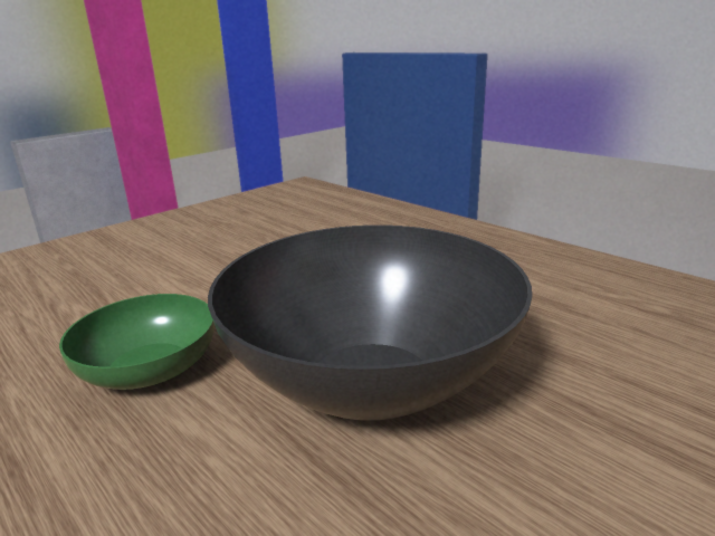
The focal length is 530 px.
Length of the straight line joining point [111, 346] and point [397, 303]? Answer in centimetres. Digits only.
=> 17.6
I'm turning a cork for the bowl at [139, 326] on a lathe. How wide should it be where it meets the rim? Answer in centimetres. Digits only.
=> 7.9
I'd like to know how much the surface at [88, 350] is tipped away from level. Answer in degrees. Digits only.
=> 48
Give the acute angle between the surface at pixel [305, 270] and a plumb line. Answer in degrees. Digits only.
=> 30
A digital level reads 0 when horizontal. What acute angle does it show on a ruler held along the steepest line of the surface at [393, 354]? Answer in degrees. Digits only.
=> 0
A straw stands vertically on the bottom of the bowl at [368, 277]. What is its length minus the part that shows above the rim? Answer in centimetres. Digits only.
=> 6.1
